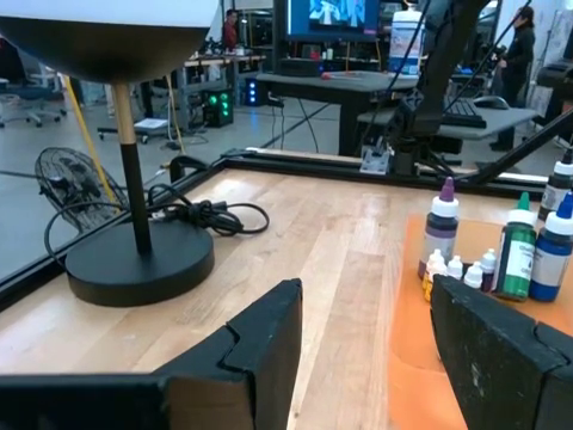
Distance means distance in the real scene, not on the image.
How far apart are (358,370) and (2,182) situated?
12.413 ft

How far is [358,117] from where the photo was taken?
1.160 m

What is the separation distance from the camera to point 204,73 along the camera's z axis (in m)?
4.485

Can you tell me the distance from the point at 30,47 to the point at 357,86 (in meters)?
1.005

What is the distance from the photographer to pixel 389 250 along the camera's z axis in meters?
0.503

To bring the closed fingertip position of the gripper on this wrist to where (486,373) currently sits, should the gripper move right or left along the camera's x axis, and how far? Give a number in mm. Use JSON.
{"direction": "right", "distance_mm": 17}

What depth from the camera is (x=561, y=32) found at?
351.3 centimetres

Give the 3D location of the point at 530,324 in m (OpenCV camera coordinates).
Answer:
(0.046, 0.021, 0.068)

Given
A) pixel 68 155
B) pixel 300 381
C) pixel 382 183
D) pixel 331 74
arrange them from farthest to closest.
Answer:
pixel 68 155, pixel 331 74, pixel 382 183, pixel 300 381

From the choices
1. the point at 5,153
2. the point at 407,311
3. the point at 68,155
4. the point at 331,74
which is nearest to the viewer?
the point at 407,311

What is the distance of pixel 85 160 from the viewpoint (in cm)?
196.3

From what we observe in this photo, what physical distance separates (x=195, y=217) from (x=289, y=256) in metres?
0.135

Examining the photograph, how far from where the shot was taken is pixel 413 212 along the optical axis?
2.029ft

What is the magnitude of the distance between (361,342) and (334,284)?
0.094 meters

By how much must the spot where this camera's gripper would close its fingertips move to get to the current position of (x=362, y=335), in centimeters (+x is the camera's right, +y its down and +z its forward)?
(4.9, 9.2, 24.6)

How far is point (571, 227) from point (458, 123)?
0.686 m

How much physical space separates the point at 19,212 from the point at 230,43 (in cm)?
279.9

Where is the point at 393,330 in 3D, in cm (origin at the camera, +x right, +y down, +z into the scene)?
(10.1, 10.8, 35.3)

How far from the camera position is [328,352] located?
1.096 ft

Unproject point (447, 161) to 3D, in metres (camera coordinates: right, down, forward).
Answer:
(0.371, -0.123, 0.858)

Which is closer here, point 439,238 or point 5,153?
point 439,238

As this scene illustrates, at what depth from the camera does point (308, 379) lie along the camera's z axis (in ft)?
1.011

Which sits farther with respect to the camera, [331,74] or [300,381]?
[331,74]

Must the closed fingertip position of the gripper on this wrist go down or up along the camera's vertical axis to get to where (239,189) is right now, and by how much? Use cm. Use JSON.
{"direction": "up", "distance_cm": 6.6}

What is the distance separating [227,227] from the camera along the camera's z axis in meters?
0.531

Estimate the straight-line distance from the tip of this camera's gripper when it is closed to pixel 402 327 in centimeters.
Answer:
28.3
